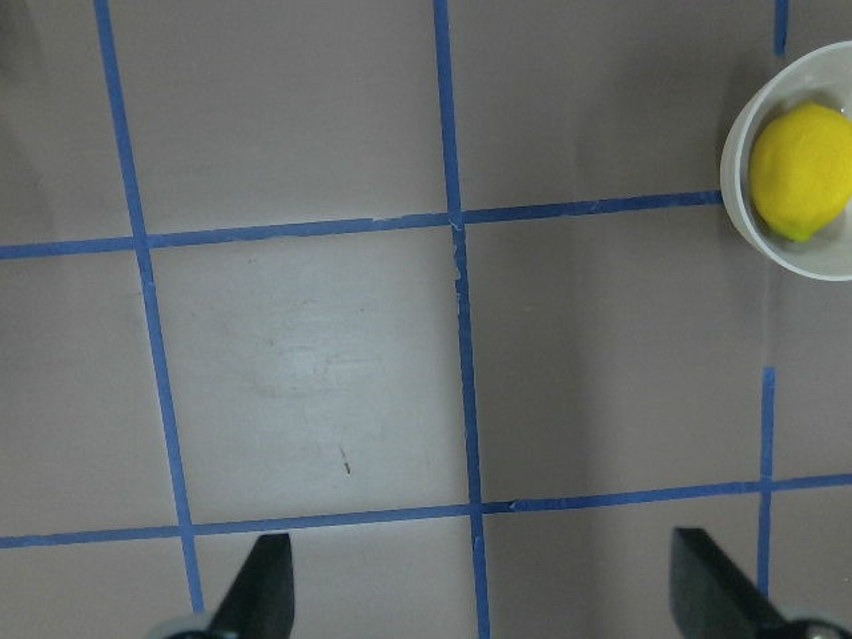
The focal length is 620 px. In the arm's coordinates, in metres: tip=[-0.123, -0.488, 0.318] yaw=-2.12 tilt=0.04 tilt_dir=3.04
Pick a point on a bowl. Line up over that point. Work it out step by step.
Bowl: pixel (739, 200)
Going straight down, the gripper lands at: (441, 334)
Gap right in the image ≈ 0.190 m
Gap up in the image ≈ 0.096 m
Image right, in the arm's axes = (cos(yaw), sin(yaw)) = (cos(-2.12), sin(-2.12)) = (-0.522, -0.853)
Image up, in the arm's axes = (-sin(yaw), cos(yaw)) = (0.853, -0.522)
Move = gap right × image right + gap up × image up = 0.190 × (-0.522, -0.853) + 0.096 × (0.853, -0.522) = (-0.017, -0.212) m
Goal = tip + move = (-0.123, -0.488) + (-0.017, -0.212) = (-0.140, -0.700) m
Length of the move = √((-0.017)² + (-0.212)²) = 0.213 m
Lined up already (within 0.02 m)? 0.213 ≥ 0.02, so no
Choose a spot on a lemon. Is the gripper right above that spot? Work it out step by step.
Lemon: pixel (799, 175)
Going straight down, the gripper lands at: (441, 334)
Gap right in the image ≈ 0.234 m
Gap up in the image ≈ 0.112 m
Image right, in the arm's axes = (cos(yaw), sin(yaw)) = (cos(-2.12), sin(-2.12)) = (-0.522, -0.853)
Image up, in the arm's axes = (-sin(yaw), cos(yaw)) = (0.853, -0.522)
Move = gap right × image right + gap up × image up = 0.234 × (-0.522, -0.853) + 0.112 × (0.853, -0.522) = (-0.027, -0.258) m
Goal = tip + move = (-0.123, -0.488) + (-0.027, -0.258) = (-0.150, -0.746) m
Length of the move = √((-0.027)² + (-0.258)²) = 0.259 m
Lined up (within 0.02 m)? 0.259 ≥ 0.02, so no
